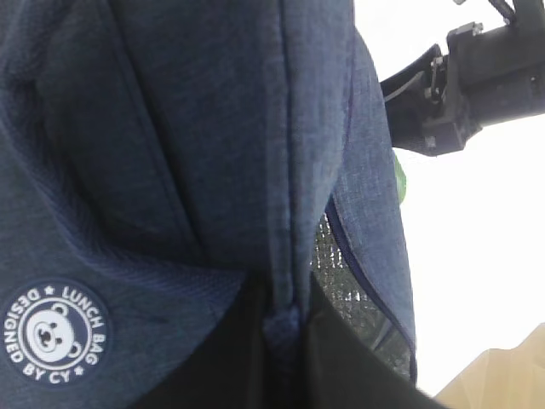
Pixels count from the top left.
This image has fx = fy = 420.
What's the depth of the spot at pixel x=448, y=365 in this frame?
=> approx. 39.0 centimeters
Range to the spot at pixel x=466, y=267?
=> approx. 42.1 centimeters
quick q: the spot at pixel x=514, y=315 farther from cam than the spot at pixel x=232, y=346?
=> yes
Quick check: how far is the spot at pixel x=437, y=17 from the spot at pixel x=514, y=315?
=> approx. 32.8 centimeters
The spot at pixel x=312, y=395 — depth?
=> approx. 6.4 centimeters
Can you tell how far the spot at pixel x=520, y=163 is from the camera?
=> approx. 48.9 centimeters
Is the spot at pixel x=437, y=17 at less than 30 centimeters from the camera?
=> no
